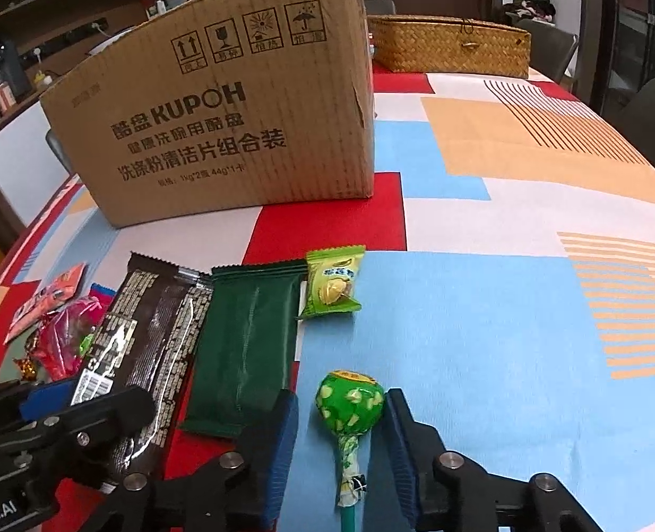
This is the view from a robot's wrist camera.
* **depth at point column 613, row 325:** 12 centimetres
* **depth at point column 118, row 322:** 14 centimetres
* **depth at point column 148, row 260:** 16 centimetres
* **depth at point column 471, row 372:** 12 centimetres
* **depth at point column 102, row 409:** 9 centimetres
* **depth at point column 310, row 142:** 18 centimetres
